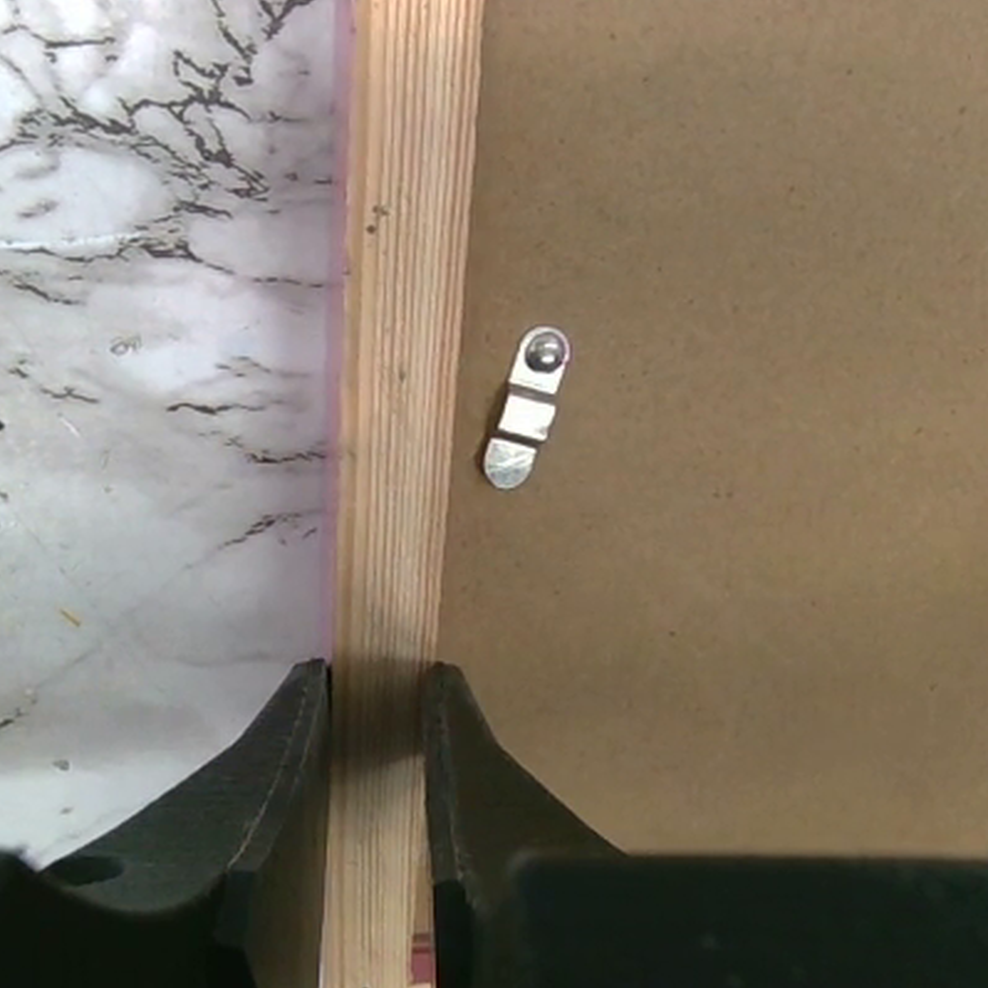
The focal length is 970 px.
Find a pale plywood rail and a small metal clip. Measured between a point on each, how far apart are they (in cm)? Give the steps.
Pale plywood rail: at (419, 6), depth ≈ 10.8 cm
Small metal clip: at (523, 427), depth ≈ 14.0 cm
Offset across the image ≈ 4.5 cm
Depth offset = 14.0 − 10.8 = 3.2 cm
Straight-line distance = √(offset across the image² + depth offset²) = √(4.5² + 3.2²) = 5.5 cm
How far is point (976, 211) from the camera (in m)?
0.141
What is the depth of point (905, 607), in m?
0.168
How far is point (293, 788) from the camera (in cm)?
9.5
